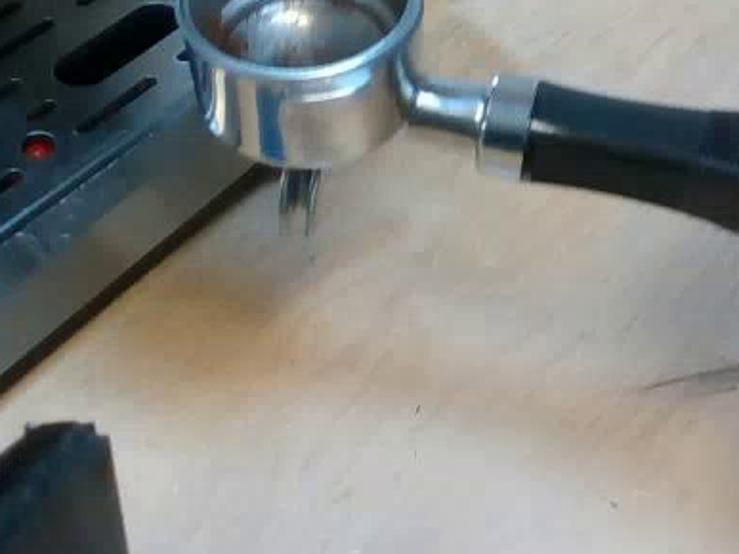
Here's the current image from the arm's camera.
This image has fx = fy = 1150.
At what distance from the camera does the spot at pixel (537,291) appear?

43.7 centimeters.

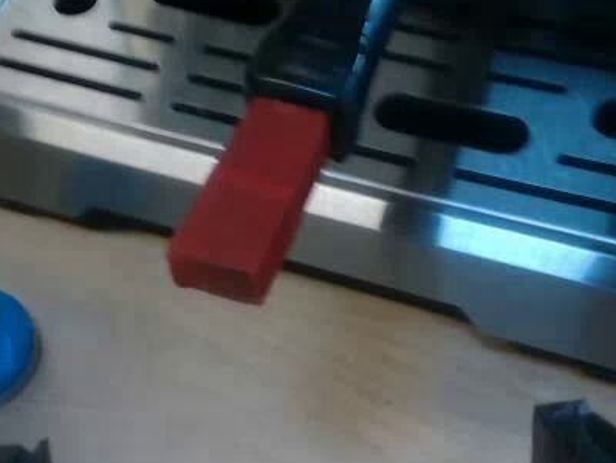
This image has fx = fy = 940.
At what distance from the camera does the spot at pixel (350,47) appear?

23.0 centimeters.

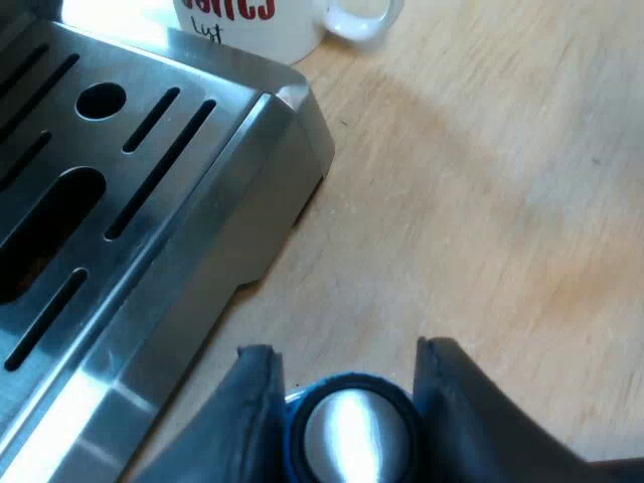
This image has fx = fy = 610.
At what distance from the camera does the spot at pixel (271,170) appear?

22.6 centimeters.

